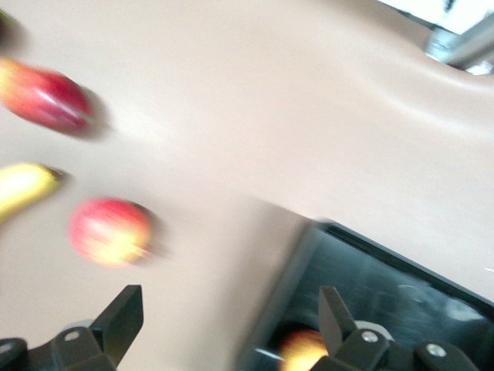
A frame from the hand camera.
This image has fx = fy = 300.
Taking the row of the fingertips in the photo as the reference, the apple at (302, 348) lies below it.
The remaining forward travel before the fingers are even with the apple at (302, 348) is 6.7 inches.
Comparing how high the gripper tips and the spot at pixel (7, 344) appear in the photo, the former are higher.
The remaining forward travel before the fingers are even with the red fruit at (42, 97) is 7.1 inches.
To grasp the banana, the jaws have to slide left.
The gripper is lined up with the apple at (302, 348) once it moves 2.9 inches to the right and 5.5 inches down.
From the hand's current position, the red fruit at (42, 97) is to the left.
